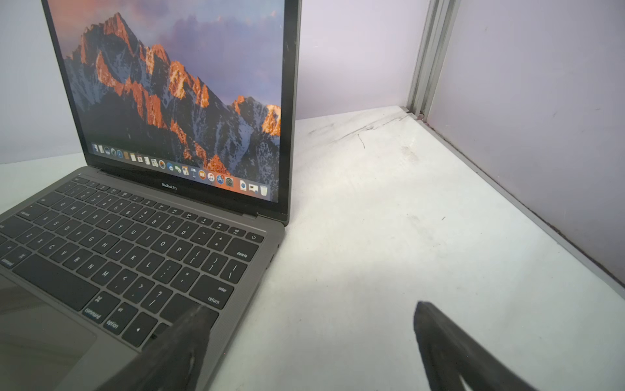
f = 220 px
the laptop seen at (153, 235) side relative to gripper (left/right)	Left.
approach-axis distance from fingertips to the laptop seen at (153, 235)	10 cm.
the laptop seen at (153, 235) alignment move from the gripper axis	15 cm to the left / 4 cm down.
